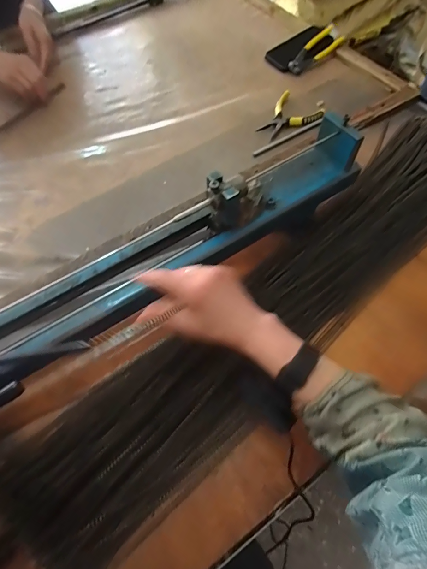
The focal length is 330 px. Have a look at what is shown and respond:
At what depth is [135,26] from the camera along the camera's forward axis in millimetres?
886

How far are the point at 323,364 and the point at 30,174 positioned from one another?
60.6cm

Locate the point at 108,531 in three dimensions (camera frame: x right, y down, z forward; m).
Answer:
(-0.116, 0.273, 0.365)

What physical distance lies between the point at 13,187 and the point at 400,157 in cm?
72.1

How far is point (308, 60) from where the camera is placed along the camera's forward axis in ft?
2.618

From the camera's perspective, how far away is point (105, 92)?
0.739 metres

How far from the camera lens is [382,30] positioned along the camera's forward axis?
5.334 ft

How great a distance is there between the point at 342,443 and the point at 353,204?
40.5 cm

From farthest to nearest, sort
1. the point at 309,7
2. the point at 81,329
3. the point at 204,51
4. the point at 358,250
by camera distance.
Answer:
the point at 309,7 → the point at 204,51 → the point at 358,250 → the point at 81,329

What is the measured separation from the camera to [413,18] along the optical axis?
1.596 meters

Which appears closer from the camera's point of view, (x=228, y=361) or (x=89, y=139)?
(x=228, y=361)

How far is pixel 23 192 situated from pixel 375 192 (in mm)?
635

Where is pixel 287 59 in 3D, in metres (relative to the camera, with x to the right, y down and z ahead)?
(0.178, -0.546, 0.802)

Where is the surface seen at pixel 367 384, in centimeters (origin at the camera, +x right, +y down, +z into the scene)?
(14.9, 9.7, 32.0)

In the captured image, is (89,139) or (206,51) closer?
(89,139)

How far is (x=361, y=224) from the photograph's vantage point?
54.7 centimetres

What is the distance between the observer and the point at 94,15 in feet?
3.049

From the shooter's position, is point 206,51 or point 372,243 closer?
point 372,243

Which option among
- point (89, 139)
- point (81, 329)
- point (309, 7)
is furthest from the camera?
point (309, 7)

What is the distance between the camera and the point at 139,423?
40.9 cm

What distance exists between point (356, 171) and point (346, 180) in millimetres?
20

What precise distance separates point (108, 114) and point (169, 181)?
0.822ft

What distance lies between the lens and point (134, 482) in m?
0.389
